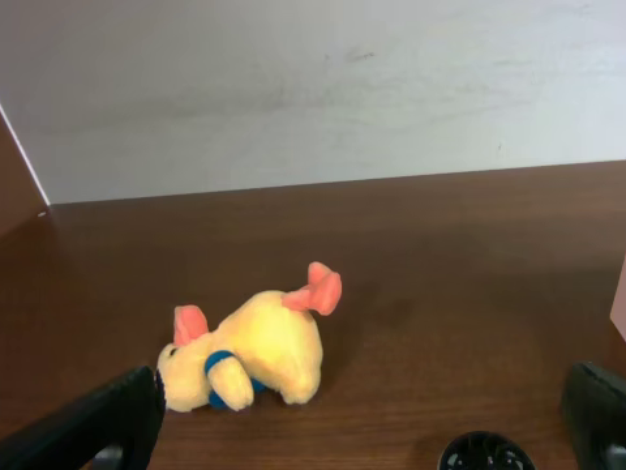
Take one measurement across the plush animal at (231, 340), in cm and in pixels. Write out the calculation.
True size ≈ 11.7 cm
Edges: (165, 347), (317, 332)
Size in pixels = √((317 - 165)² + (347 - 332)²) = 153 px
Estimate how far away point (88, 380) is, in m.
0.334
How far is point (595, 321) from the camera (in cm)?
33.4
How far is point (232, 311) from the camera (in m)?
0.392
